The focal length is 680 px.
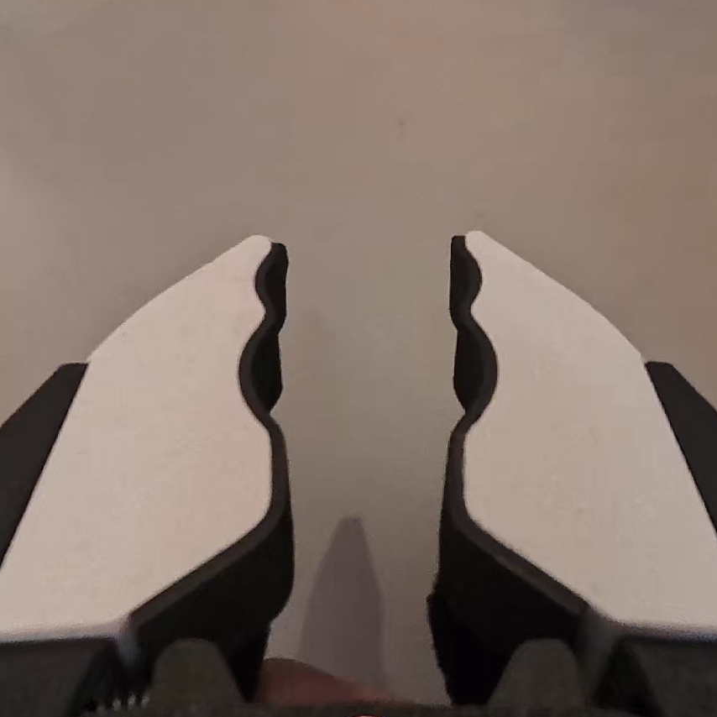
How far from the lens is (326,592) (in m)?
0.188

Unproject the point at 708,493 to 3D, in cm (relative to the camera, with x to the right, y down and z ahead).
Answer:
(3.9, 1.4, 7.5)

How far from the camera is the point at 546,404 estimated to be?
3.41 inches

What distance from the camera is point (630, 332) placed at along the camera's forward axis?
20.4cm

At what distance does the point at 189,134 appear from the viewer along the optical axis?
0.276 m

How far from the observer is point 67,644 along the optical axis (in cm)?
6.5

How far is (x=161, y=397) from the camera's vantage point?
8.9 cm

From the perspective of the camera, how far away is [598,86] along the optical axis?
0.249m

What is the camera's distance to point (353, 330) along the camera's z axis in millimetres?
222

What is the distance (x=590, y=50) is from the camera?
0.258 m
